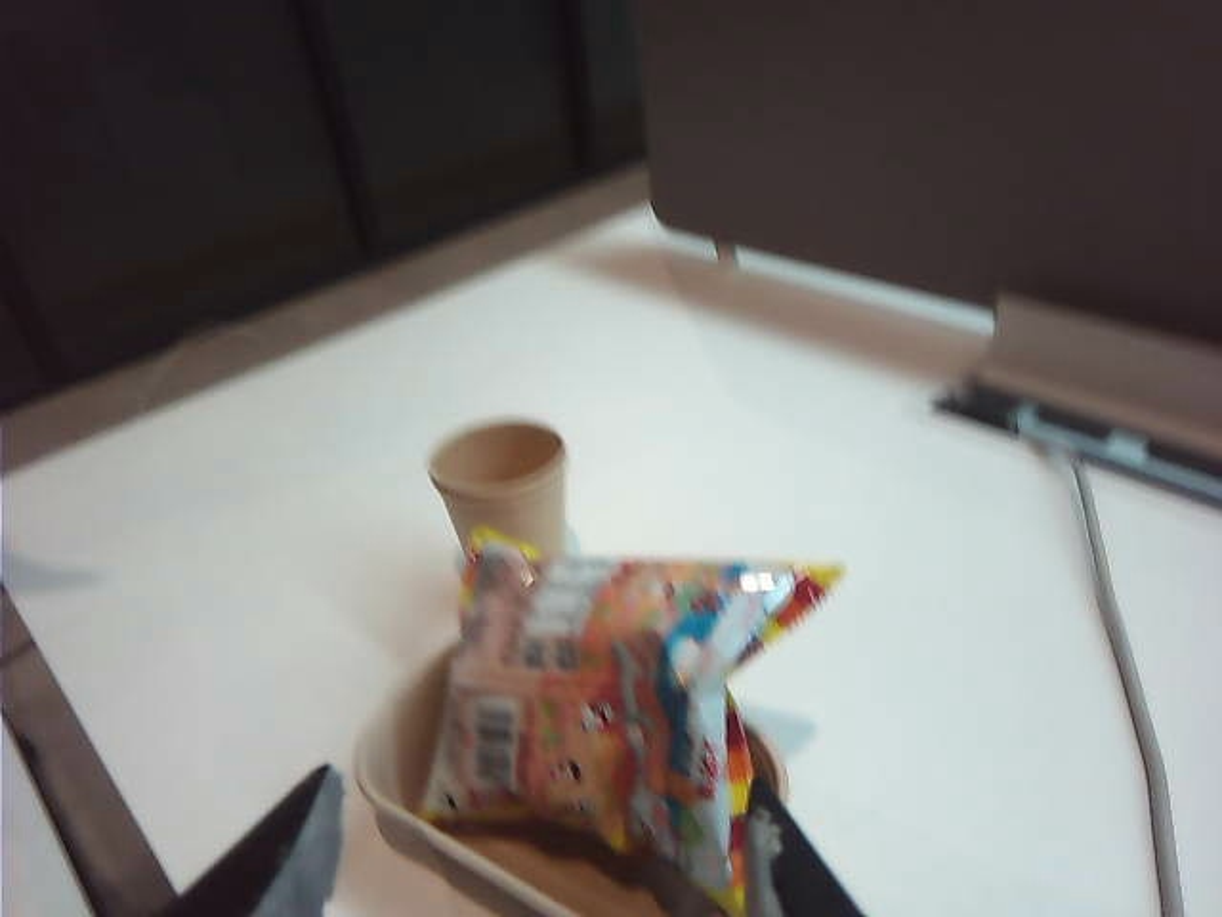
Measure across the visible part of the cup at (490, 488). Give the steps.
Physical span: about 6.9 cm
Edges: (436, 488), (564, 488)
Apparent span = 564 - 436 = 128 px
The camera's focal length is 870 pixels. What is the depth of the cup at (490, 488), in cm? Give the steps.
Distance from the camera = focal length * physical span / apparent span = 870 * 6.9 / 128 = 46.9 cm
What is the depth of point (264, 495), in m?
0.648
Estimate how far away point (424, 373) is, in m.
0.796
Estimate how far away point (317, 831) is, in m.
0.087
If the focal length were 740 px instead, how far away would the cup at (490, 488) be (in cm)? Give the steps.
Distance from the camera = focal length * physical span / apparent span = 740 * 6.9 / 128 = 39.9 cm
